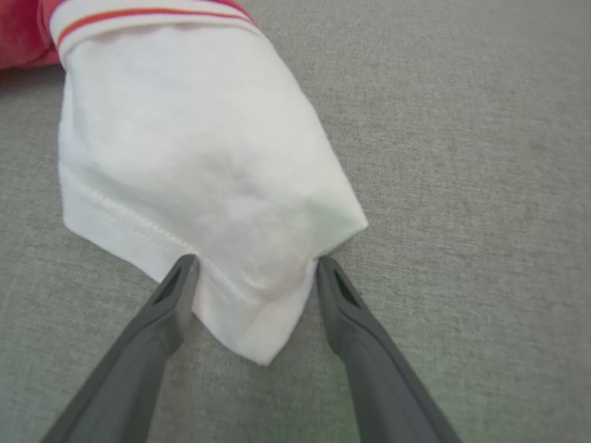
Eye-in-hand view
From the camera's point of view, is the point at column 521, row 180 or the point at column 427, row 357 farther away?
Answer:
The point at column 521, row 180 is further.
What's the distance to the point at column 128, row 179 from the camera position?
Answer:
About 0.084 m from the camera.
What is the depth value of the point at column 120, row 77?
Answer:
Close to 0.088 m.
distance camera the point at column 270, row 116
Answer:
Approximately 0.087 m.
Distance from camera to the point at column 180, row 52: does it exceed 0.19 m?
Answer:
no
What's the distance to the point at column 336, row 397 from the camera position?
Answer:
0.089 m from the camera.
